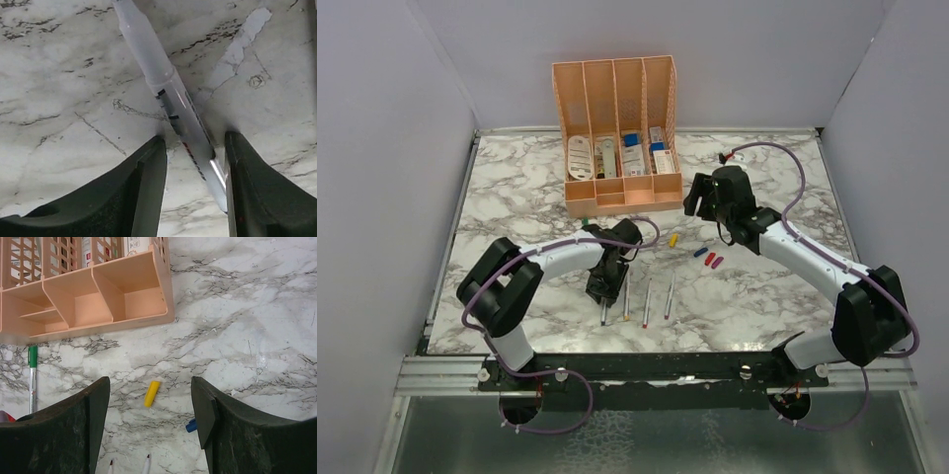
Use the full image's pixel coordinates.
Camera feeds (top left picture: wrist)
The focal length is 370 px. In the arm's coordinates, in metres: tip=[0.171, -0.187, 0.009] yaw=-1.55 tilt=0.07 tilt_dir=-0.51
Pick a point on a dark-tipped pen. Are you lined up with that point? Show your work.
Dark-tipped pen: pixel (154, 67)
Spot straight below the gripper: (194, 140)
Error right in the picture ≈ -0.010 m
Error up in the picture ≈ 0.047 m
Picture right, in the arm's axes = (cos(yaw), sin(yaw)) = (cos(-1.55), sin(-1.55)) = (0.021, -1.000)
Picture up, in the arm's axes = (-sin(yaw), cos(yaw)) = (1.000, 0.021)
Move = error right · picture right + error up · picture up = -0.010 · (0.021, -1.000) + 0.047 · (1.000, 0.021) = (0.047, 0.011) m
New position = tip + move = (0.171, -0.187) + (0.047, 0.011) = (0.218, -0.176) m
Distance to move = √(0.047² + 0.011²) = 0.048 m
Lined up (within 0.02 m)? 0.048 ≥ 0.02, so no
